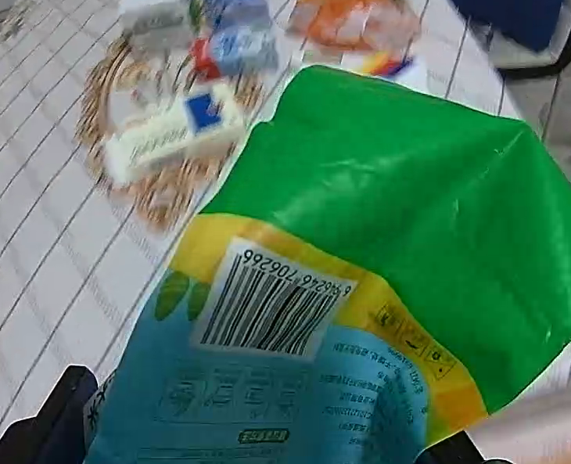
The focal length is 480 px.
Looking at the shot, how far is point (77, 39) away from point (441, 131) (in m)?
0.653

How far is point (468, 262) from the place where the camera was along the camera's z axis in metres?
0.076

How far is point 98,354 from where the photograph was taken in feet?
1.152

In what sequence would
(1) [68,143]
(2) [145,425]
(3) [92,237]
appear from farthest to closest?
(1) [68,143]
(3) [92,237]
(2) [145,425]

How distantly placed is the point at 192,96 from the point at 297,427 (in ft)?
1.475

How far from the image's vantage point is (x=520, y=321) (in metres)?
0.075

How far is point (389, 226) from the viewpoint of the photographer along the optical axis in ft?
0.243

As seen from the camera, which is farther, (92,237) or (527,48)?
(527,48)

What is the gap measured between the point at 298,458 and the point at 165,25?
52.4 cm

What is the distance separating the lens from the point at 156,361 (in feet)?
0.241

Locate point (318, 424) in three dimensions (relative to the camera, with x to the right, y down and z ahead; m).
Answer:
(0.006, 0.033, 0.078)

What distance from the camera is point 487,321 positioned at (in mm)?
76

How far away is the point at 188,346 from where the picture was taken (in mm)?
73

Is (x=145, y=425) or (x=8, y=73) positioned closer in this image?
(x=145, y=425)

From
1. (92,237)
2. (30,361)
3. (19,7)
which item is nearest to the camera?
(30,361)

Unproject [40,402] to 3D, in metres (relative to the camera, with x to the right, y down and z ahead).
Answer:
(-0.195, 0.138, 0.334)

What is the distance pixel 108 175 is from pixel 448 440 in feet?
1.401

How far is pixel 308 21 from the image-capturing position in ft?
1.674

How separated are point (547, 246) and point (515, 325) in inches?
0.57

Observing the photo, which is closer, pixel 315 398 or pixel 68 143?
pixel 315 398

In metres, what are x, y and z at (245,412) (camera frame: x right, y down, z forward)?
(-0.006, 0.030, 0.076)

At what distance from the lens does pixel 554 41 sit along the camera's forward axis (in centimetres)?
87.6

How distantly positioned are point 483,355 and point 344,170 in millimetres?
40
